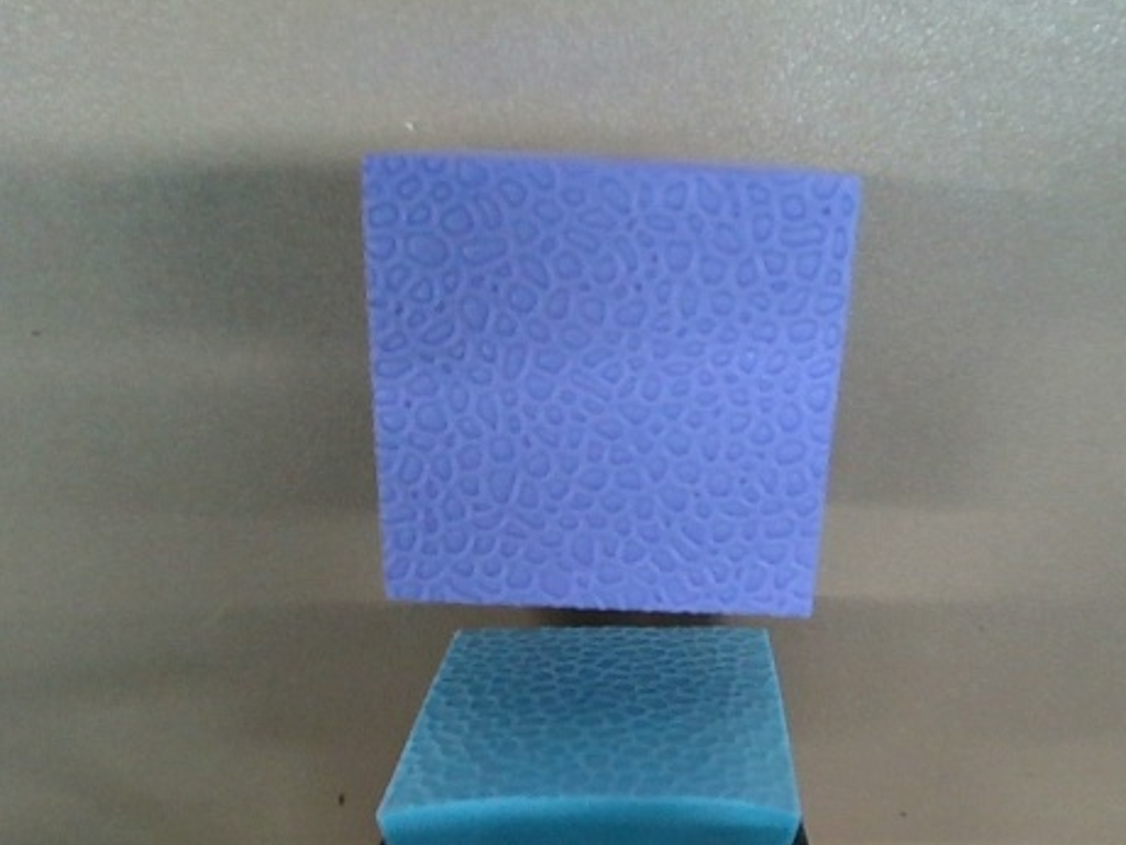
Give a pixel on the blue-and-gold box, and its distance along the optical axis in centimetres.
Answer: Not in frame
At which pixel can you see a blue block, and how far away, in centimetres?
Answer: (587, 763), 14.0 cm
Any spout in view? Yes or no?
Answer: No
